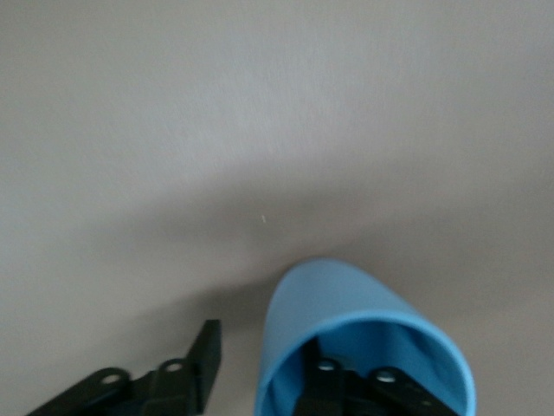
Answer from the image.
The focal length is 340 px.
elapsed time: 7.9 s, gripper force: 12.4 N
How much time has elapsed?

7.9 s

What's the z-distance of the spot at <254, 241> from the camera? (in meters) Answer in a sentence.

In camera coordinates, the spot at <254, 241> has a depth of 0.213 metres.

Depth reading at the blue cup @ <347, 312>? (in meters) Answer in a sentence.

The estimated depth of the blue cup @ <347, 312> from the camera is 0.121 metres.

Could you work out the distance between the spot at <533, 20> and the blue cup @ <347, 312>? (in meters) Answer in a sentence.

Measured in 3D, the distance from the spot at <533, 20> to the blue cup @ <347, 312> is 0.215 metres.

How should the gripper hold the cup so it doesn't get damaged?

Grip its wall gently, without squeezing hard.

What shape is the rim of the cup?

Round

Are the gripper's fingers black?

Yes, they are.

